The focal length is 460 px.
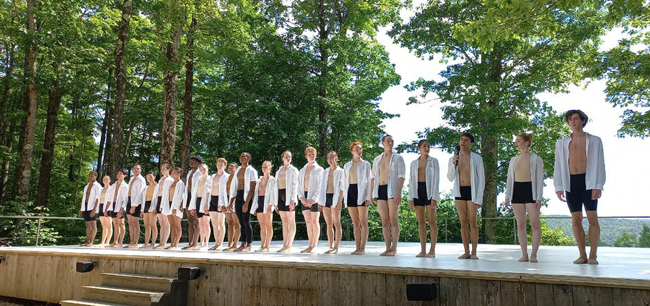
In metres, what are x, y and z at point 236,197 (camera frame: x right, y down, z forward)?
(-1.78, 0.89, 9.30)

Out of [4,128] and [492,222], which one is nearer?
[492,222]

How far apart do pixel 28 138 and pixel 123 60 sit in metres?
4.63

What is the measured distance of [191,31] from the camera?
17.9m

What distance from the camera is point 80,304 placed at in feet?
20.4

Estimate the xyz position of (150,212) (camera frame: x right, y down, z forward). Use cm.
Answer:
(-396, 134, 1045)

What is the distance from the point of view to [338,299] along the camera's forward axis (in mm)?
5348

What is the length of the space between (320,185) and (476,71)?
1400 centimetres

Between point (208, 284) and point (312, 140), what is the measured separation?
16.3 meters

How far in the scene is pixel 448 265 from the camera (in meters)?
5.44

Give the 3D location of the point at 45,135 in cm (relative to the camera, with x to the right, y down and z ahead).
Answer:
(-1287, -81, 2122)

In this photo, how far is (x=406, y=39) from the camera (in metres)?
21.6

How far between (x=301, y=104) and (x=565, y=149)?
17889mm

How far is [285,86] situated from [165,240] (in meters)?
13.0

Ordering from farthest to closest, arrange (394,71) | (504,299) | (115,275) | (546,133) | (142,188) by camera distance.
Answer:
(394,71) > (546,133) > (142,188) > (115,275) > (504,299)

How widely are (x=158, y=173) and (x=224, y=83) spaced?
6.90 metres

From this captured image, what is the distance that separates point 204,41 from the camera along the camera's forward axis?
1803 centimetres

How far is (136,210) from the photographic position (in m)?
10.9

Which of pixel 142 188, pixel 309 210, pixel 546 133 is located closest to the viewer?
pixel 309 210

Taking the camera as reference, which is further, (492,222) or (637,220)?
(492,222)

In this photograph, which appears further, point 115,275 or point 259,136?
point 259,136

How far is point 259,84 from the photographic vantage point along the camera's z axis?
74.0 ft

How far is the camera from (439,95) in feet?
70.0
